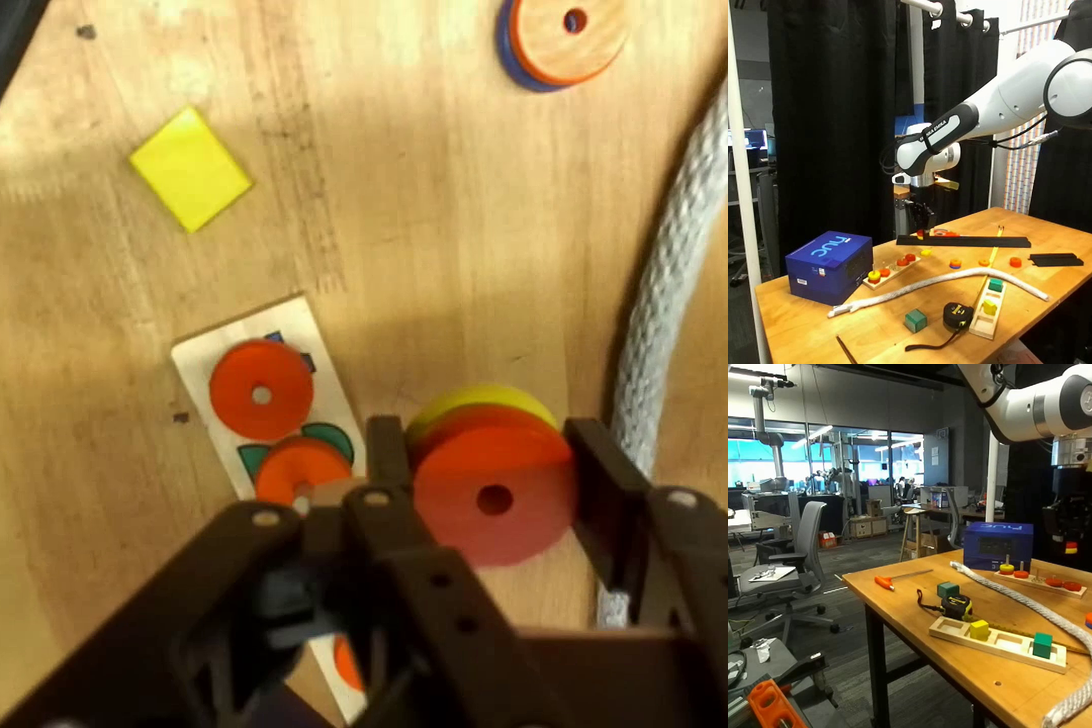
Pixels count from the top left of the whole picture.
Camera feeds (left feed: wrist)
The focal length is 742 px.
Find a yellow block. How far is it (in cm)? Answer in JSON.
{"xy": [192, 171], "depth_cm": 25.3}
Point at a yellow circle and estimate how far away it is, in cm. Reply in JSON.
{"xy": [489, 396], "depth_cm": 15.9}
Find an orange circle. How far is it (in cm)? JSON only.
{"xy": [495, 531], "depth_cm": 15.1}
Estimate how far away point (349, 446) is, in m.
0.283
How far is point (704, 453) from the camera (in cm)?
29.6
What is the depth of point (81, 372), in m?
0.285
